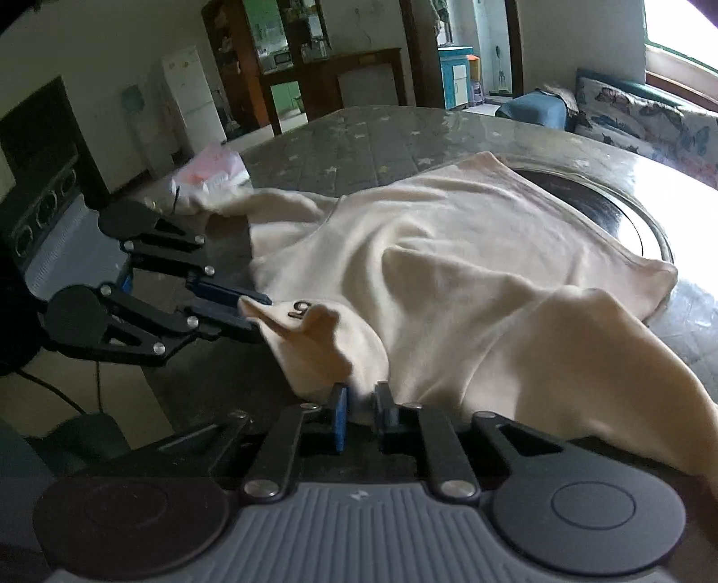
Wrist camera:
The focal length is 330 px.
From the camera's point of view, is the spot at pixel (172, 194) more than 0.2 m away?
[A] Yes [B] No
A

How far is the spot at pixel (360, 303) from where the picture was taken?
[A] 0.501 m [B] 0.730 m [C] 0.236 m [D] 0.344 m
C

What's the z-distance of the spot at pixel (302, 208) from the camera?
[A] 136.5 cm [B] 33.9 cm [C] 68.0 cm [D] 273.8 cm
B

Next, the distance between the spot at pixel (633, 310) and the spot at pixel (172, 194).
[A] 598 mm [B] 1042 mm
A

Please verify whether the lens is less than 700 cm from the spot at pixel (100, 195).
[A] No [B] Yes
B

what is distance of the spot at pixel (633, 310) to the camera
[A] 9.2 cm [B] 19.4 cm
B

